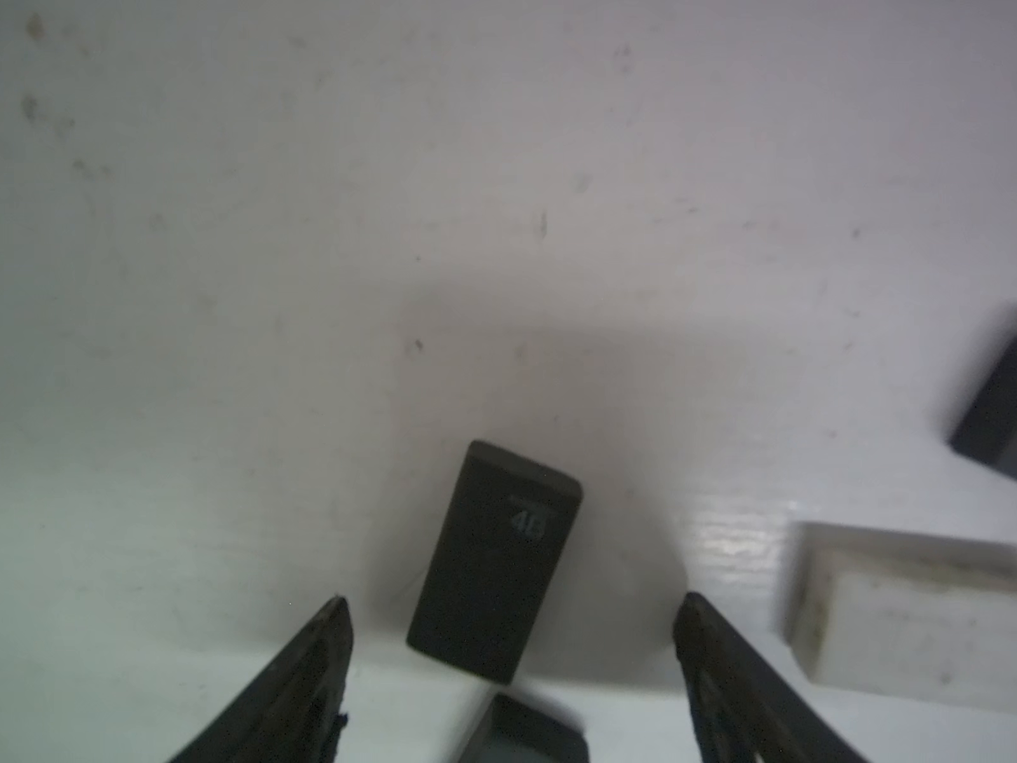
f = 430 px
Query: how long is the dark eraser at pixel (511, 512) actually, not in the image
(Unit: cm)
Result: It measures roughly 4.5 cm.
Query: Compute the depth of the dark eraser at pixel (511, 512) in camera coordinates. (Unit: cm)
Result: It's about 8.5 cm away.
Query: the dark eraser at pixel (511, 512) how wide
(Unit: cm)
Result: Close to 2.4 cm.
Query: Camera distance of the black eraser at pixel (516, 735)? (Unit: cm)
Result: That's 9.5 cm.
